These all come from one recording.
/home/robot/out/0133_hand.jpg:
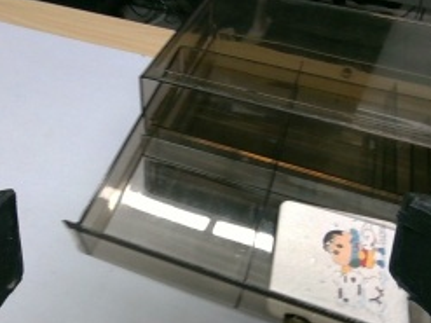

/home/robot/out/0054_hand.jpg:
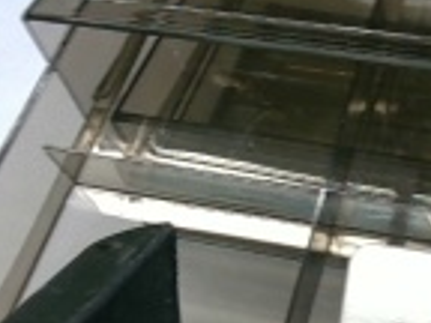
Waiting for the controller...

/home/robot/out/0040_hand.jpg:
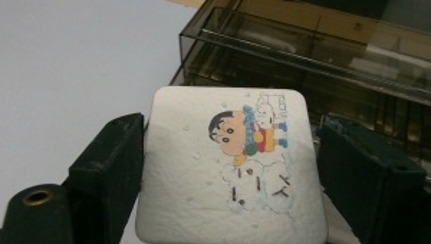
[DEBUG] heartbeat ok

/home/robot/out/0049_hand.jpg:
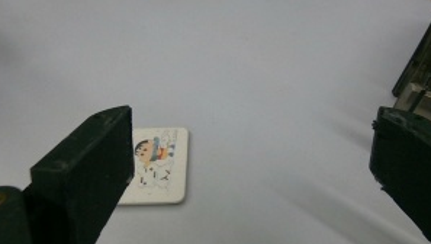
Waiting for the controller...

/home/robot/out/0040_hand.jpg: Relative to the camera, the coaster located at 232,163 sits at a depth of 9.1 centimeters.
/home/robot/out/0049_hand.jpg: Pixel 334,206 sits 19.9 centimeters from the camera.
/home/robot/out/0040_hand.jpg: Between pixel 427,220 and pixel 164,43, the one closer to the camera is pixel 427,220.
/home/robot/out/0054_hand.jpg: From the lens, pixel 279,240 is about 24.3 centimeters away.
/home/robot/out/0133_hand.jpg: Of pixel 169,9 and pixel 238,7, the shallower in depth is pixel 238,7.
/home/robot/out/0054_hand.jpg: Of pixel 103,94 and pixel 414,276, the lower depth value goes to pixel 414,276.
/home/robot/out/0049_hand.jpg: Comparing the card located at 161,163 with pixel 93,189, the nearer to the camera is pixel 93,189.
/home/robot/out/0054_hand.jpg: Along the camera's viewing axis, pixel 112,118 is 20.2 centimeters out.
